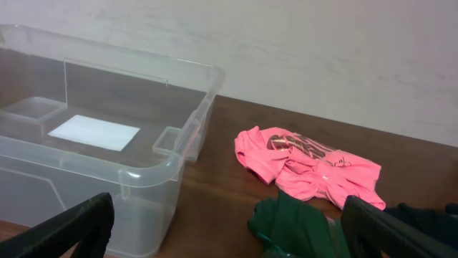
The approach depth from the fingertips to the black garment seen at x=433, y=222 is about 161mm.
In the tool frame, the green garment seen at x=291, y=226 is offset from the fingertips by 66mm right, 120mm down and 103mm forward.
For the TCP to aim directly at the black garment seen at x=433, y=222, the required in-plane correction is 278mm right and 175mm down.
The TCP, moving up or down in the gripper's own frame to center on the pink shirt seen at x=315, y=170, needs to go 128mm down.
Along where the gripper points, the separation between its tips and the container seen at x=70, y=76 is 338mm.
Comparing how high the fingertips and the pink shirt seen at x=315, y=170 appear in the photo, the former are lower.
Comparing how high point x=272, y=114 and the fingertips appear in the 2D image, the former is higher.
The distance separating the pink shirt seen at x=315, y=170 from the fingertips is 282mm.
